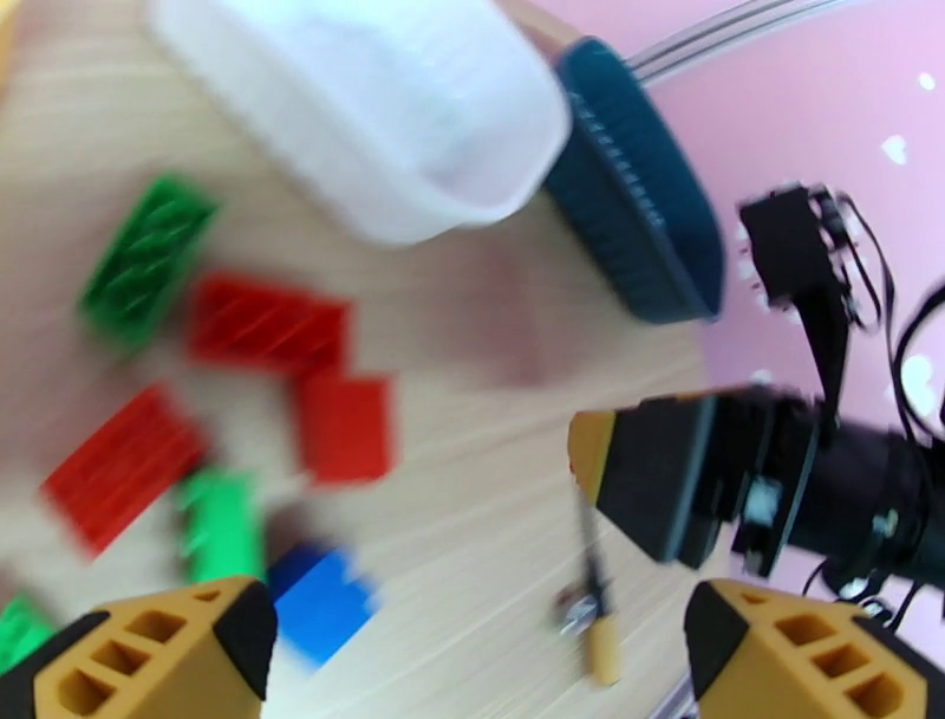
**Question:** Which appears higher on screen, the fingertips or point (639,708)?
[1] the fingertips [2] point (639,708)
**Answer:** 1

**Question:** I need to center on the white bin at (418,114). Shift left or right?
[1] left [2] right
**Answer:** 1

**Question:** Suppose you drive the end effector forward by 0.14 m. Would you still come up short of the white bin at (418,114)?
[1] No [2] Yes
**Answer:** 2

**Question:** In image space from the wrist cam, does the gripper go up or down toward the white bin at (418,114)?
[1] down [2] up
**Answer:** 2

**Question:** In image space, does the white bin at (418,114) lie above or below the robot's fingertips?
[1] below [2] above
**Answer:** 2

